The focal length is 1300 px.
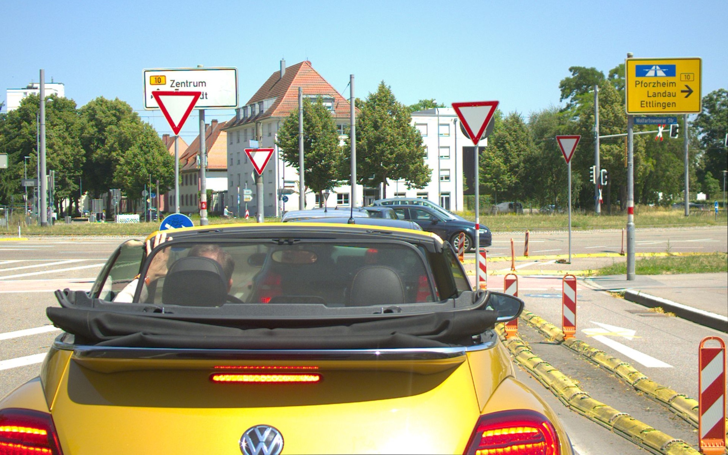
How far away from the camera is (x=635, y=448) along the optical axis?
825cm

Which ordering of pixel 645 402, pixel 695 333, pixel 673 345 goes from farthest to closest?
pixel 695 333, pixel 673 345, pixel 645 402

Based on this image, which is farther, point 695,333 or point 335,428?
point 695,333

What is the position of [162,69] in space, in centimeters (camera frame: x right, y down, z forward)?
(-390, -298, 2546)

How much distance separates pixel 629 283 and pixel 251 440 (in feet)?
73.5

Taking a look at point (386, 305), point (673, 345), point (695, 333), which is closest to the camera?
point (386, 305)

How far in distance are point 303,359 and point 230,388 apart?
303mm

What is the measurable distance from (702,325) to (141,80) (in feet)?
41.5

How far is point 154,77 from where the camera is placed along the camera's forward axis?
25.4 metres

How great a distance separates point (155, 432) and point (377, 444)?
58 cm

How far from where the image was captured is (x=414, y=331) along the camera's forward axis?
3800mm

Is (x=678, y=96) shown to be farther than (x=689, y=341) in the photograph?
Yes

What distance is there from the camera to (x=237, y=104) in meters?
25.6

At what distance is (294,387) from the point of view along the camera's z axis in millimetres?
3343

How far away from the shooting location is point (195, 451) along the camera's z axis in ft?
11.0

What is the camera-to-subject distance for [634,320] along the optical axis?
1770cm

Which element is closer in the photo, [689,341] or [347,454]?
[347,454]

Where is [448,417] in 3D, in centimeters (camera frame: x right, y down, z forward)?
(23, 51, 345)

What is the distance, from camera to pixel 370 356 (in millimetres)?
3686

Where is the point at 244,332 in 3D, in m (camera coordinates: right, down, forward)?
(-0.34, 0.32, 3.79)

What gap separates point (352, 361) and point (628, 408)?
6.73 meters

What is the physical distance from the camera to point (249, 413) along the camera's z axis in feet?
11.1

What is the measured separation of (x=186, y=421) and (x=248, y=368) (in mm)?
283
